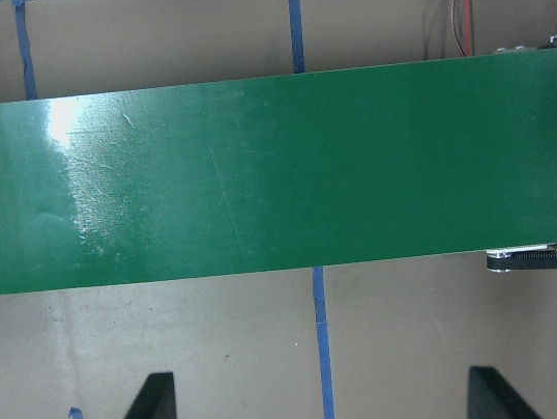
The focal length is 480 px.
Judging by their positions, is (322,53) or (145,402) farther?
(322,53)

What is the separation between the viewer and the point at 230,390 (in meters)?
0.47

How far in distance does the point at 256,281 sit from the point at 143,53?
230 mm

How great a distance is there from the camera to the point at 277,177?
367 mm

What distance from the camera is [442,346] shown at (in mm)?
462

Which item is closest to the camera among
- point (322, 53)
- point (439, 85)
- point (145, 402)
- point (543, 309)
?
point (145, 402)

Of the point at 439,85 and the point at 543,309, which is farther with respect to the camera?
the point at 543,309

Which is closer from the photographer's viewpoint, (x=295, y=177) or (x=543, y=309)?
(x=295, y=177)

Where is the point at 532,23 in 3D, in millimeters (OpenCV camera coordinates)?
(223, -163, 418)

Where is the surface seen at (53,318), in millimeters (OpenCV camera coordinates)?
(-214, 104, 461)

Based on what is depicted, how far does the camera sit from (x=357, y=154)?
0.36 metres

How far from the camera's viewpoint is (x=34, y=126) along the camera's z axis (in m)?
0.36

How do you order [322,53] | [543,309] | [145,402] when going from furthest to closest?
1. [543,309]
2. [322,53]
3. [145,402]

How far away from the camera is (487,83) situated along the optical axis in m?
0.35

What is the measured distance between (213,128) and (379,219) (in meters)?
0.14

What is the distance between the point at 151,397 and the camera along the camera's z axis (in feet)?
0.42

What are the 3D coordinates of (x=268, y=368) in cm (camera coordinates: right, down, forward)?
(-0.9, 15.4, 46.7)

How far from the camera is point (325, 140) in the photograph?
0.36 m

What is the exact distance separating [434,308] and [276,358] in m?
0.16

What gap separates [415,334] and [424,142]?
0.647 ft

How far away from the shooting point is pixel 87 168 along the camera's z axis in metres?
0.37

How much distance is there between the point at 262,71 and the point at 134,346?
286mm

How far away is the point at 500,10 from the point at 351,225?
236 mm
